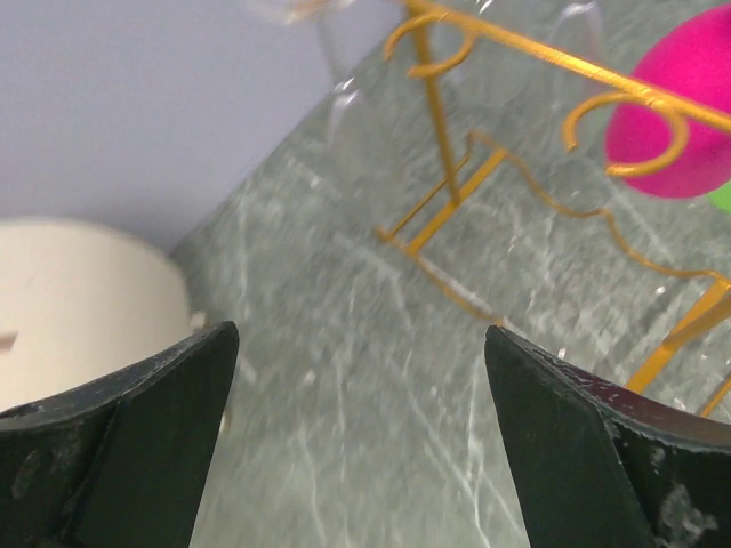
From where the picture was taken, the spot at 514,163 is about 0.514 metres away.
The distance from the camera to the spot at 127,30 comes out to 0.409 metres.
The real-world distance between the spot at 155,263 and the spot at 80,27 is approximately 0.212 metres.
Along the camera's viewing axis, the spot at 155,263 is 0.432 metres out.
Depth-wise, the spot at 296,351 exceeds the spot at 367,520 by 0.082 metres.
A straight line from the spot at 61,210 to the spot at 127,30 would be 0.195 metres long.
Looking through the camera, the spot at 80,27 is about 0.382 metres away.
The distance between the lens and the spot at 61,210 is 0.465 metres.
